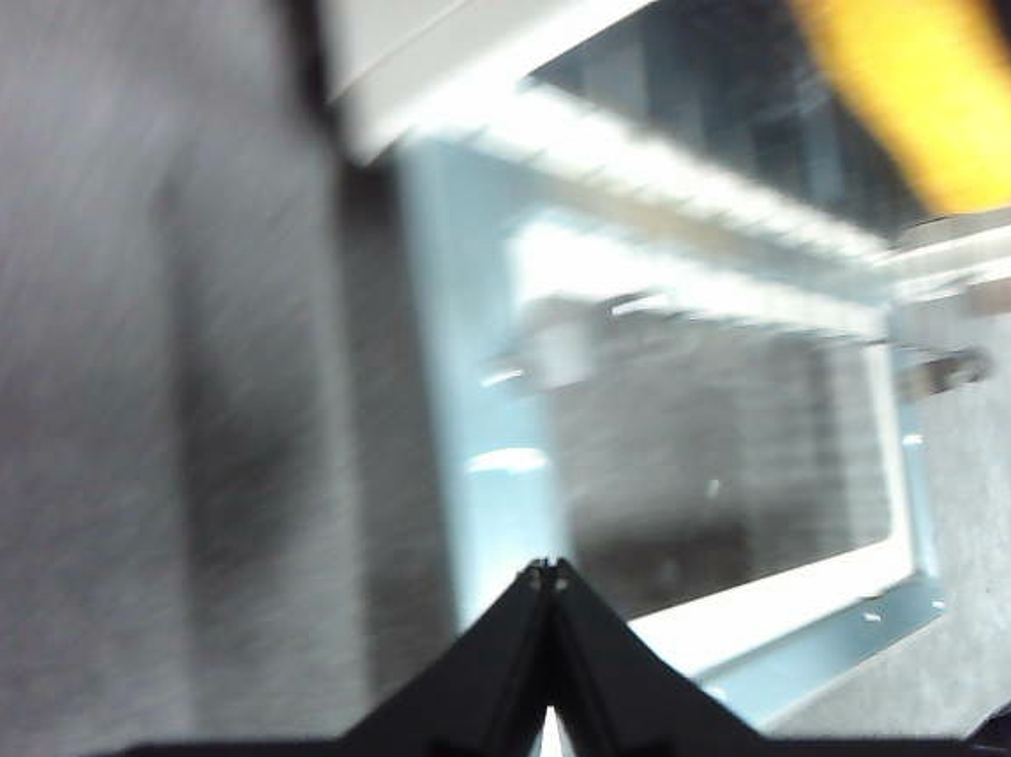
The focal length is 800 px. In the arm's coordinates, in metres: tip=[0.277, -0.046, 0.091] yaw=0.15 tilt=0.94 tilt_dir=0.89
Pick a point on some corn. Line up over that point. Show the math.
Corn: at (932, 104)
Where the gripper would land: (274, 615)
Offset right in the picture ≈ 0.162 m
Offset up in the picture ≈ 0.159 m
Picture right, in the arm's axes = (cos(yaw), sin(yaw)) = (cos(0.15), sin(0.15)) = (0.989, 0.149)
Picture up, in the arm's axes = (-sin(yaw), cos(yaw)) = (-0.149, 0.989)
Move = offset right · picture right + offset up · picture up = 0.162 · (0.989, 0.149) + 0.159 · (-0.149, 0.989) = (0.137, 0.181) m
Target = tip + move = (0.277, -0.046) + (0.137, 0.181) = (0.414, 0.135) m
Length of the move = √(0.137² + 0.181²) = 0.227 m
Already lined up (within 0.02 m)? 0.227 ≥ 0.02, so no
